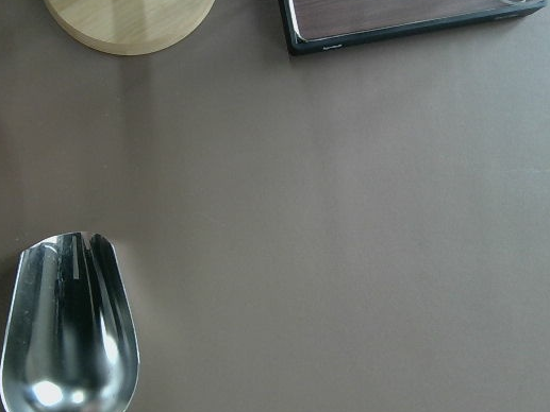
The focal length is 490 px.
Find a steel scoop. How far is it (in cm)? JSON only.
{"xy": [68, 378], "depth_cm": 35.5}
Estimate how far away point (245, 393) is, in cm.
38.4
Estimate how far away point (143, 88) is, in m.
0.408
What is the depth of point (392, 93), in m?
0.412
